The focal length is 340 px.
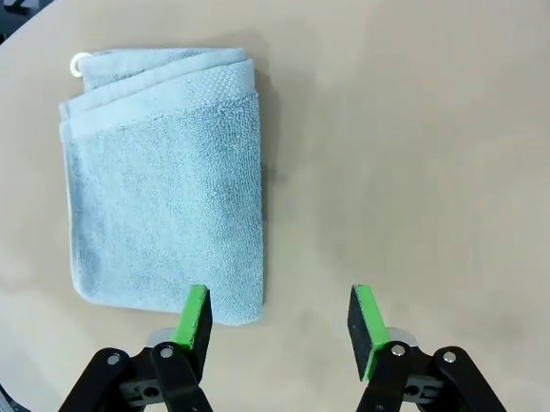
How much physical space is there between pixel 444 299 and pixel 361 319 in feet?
0.42

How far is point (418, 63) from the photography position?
7.02 inches

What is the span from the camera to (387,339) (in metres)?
0.10

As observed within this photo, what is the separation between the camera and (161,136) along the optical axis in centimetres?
22.1

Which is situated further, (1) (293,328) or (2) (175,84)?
(1) (293,328)

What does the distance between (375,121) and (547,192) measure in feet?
0.41

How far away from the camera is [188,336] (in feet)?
0.36

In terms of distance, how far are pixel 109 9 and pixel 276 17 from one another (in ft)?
0.47

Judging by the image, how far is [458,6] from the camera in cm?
16.1

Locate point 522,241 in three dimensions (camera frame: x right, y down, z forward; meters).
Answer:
(0.163, 0.023, 0.184)

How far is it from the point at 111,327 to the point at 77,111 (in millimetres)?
216

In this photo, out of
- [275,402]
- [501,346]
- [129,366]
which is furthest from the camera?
[275,402]

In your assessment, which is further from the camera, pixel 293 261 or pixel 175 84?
pixel 293 261

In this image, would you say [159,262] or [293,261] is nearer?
[293,261]

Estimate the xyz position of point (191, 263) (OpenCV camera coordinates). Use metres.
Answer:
(-0.062, 0.043, 0.248)

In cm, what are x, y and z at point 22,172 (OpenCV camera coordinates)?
(-27.2, -3.6, 29.9)

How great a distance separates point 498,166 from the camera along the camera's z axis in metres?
0.18

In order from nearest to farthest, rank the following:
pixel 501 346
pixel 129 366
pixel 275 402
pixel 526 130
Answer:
pixel 129 366
pixel 526 130
pixel 501 346
pixel 275 402

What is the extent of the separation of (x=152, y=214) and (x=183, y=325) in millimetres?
150

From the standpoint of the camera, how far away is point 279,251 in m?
0.23

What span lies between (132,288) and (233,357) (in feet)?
0.35

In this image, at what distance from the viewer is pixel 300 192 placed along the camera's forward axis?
220mm

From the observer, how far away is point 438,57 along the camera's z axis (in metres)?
0.17
